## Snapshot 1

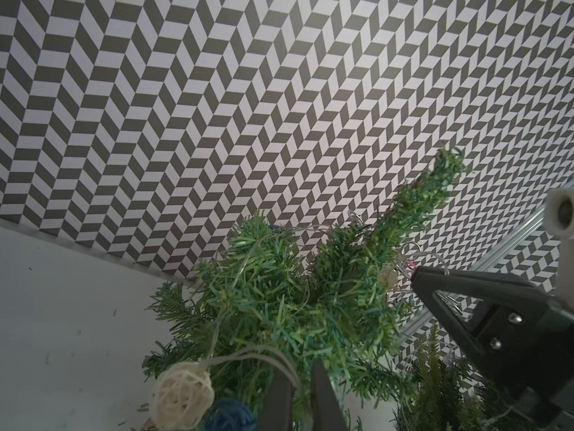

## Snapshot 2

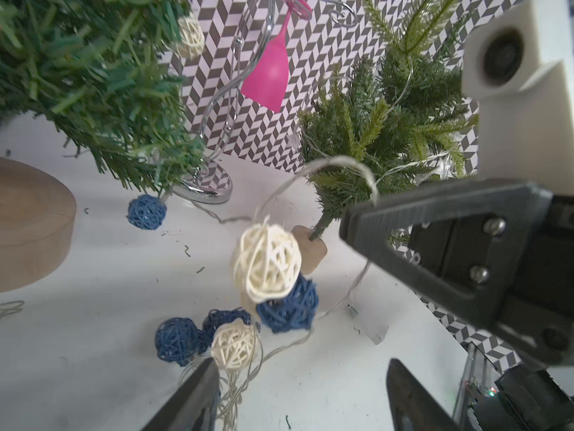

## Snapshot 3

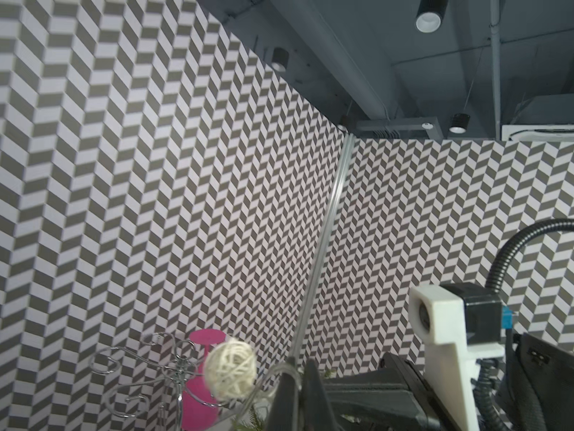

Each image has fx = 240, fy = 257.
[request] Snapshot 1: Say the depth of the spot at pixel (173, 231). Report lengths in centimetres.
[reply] 47.6 centimetres
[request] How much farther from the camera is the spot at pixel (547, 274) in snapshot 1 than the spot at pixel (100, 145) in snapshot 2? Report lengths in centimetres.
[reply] 54.0 centimetres
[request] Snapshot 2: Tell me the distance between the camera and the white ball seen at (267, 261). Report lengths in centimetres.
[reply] 9.9 centimetres
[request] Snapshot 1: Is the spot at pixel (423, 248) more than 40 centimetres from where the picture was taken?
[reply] yep
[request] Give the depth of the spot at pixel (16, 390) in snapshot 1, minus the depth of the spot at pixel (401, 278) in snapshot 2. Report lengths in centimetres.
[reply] 15.3 centimetres
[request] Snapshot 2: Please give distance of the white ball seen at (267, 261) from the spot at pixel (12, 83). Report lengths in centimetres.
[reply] 15.9 centimetres
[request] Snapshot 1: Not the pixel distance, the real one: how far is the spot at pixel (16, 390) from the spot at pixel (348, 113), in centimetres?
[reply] 58.8 centimetres
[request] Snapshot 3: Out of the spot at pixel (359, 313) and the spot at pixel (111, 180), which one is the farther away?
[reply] the spot at pixel (359, 313)
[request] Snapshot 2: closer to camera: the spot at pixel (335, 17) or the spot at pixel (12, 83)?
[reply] the spot at pixel (12, 83)
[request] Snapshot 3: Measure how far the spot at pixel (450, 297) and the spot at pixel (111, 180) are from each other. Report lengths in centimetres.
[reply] 51.6 centimetres
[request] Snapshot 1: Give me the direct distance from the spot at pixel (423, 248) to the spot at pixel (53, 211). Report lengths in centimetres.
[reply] 85.1 centimetres
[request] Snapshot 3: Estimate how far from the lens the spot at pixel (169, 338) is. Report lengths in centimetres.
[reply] 57.3 centimetres
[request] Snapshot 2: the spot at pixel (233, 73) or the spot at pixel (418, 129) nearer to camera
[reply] the spot at pixel (418, 129)
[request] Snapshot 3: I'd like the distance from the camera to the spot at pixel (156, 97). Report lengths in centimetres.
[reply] 45.2 centimetres
